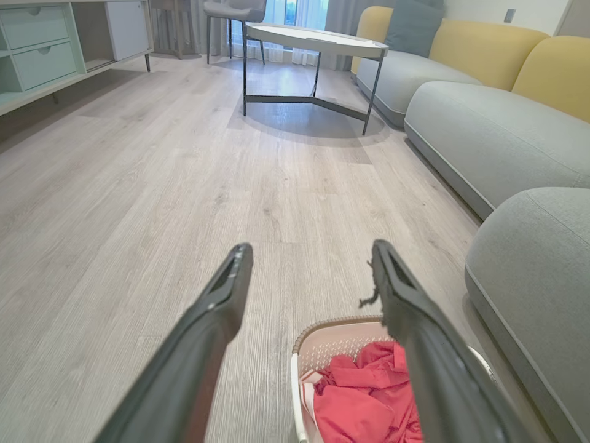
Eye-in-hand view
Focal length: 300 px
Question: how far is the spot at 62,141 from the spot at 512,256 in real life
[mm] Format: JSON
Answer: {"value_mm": 1669}

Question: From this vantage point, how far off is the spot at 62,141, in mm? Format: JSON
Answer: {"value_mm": 1318}

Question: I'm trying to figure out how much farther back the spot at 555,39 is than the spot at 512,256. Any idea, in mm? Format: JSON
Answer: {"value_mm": 904}

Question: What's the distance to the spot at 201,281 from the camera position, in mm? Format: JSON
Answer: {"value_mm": 770}

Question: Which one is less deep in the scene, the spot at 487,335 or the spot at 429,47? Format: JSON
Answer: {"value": "spot at 487,335"}

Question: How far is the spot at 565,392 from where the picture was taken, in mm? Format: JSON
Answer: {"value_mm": 442}

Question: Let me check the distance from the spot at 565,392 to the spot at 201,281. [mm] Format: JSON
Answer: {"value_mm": 759}

